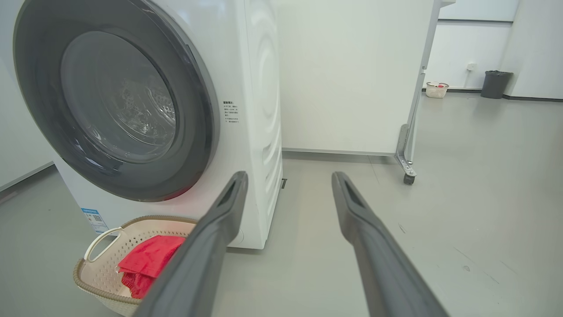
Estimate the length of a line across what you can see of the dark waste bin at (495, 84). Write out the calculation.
Real size ≈ 23.8 cm
Edges: (484, 82), (506, 86)
Apparent size = √((506 - 484)² + (86 - 82)²) = 22 px
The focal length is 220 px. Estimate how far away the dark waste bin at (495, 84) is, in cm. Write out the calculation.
Distance = focal length · real size / apparent size = 220 · 23.8 / 22 = 238.0 cm
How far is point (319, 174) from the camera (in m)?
1.041
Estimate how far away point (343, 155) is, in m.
1.209
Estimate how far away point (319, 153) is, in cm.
123.4
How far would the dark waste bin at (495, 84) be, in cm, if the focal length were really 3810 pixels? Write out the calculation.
Distance = focal length · real size / apparent size = 3810 · 23.8 / 22 = 4121.7 cm
